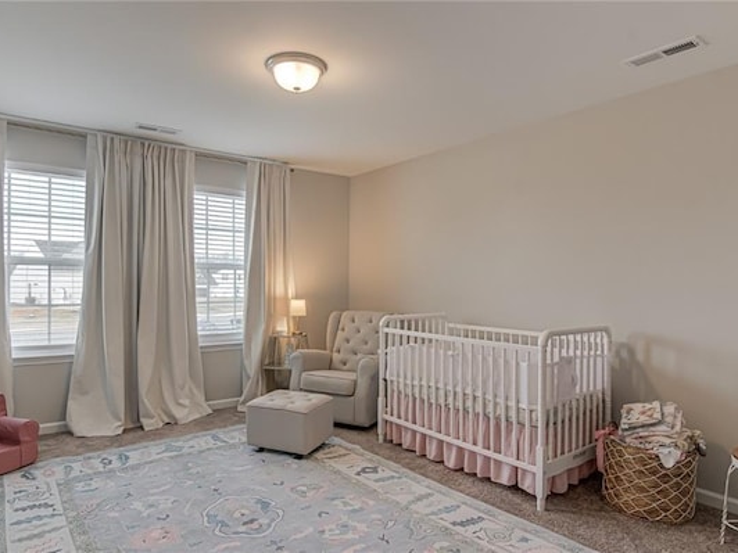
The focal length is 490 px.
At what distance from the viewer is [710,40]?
100 inches

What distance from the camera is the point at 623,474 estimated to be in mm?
2749

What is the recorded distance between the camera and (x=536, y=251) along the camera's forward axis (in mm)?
3834

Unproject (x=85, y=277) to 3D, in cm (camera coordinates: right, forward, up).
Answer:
(-234, 397, -1)

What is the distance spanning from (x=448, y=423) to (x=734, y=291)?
1.85m

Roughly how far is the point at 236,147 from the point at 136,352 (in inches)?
81.0

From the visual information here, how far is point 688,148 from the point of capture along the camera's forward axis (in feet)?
9.90

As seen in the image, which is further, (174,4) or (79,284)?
(79,284)

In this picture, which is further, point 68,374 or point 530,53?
point 68,374

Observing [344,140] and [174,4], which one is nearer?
[174,4]

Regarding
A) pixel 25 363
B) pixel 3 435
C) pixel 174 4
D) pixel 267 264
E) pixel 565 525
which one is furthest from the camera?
pixel 267 264

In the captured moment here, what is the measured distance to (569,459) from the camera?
2972 millimetres

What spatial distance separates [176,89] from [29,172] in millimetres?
1728

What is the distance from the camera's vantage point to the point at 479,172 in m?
4.27

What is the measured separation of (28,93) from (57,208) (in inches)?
43.6

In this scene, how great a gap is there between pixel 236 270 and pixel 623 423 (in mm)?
3681

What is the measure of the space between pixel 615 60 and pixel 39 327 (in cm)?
450

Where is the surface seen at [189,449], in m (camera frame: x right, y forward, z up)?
(-1.34, 3.61, -1.29)

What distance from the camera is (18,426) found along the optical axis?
3.18 meters

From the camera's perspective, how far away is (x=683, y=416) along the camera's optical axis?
2993 mm

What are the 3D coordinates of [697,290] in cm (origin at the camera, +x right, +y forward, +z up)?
(193, 297, -8)

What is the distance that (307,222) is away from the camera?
5.42 meters

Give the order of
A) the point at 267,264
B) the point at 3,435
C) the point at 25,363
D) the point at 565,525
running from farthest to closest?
1. the point at 267,264
2. the point at 25,363
3. the point at 3,435
4. the point at 565,525
